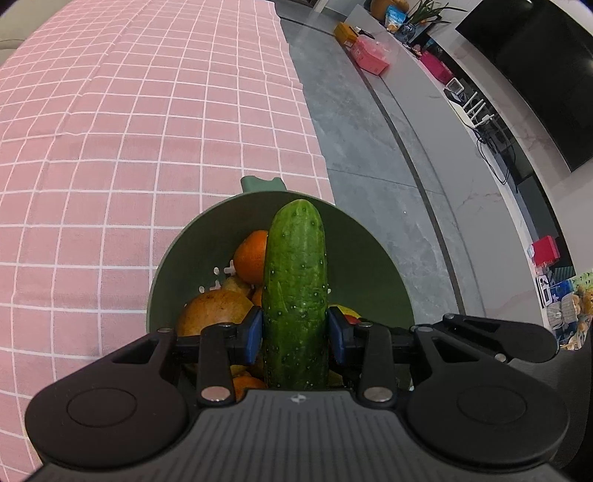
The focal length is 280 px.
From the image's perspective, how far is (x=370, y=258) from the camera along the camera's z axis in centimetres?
23.2

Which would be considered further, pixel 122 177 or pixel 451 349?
pixel 122 177

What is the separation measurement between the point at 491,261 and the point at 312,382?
51.40 inches

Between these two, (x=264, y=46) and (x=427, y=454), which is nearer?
(x=427, y=454)

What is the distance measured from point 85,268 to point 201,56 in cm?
37.3

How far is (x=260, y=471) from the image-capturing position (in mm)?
38

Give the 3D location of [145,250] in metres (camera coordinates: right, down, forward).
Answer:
(-0.135, 0.003, 0.216)

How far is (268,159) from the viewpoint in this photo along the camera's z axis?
318 millimetres

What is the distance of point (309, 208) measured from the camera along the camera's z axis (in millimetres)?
149

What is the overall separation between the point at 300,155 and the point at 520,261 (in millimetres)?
1157

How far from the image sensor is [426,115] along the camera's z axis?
4.533 ft

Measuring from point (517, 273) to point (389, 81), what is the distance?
4.913 ft

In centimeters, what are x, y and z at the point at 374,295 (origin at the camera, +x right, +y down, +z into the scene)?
(6.9, 4.3, 23.8)

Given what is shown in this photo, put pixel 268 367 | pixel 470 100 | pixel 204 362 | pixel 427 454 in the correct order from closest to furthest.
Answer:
pixel 427 454 < pixel 204 362 < pixel 268 367 < pixel 470 100

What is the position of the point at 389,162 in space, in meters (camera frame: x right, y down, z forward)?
(0.426, -0.399, 1.192)

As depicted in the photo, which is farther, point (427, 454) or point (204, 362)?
point (204, 362)

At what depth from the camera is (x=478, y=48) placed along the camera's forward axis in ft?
3.519

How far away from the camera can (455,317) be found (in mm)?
163

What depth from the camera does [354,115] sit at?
1246mm

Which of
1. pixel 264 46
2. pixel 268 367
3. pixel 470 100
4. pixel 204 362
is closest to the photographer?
pixel 204 362

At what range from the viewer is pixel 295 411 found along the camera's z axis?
5.5cm

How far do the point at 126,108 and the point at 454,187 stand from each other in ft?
4.740

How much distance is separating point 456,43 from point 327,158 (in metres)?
1.516
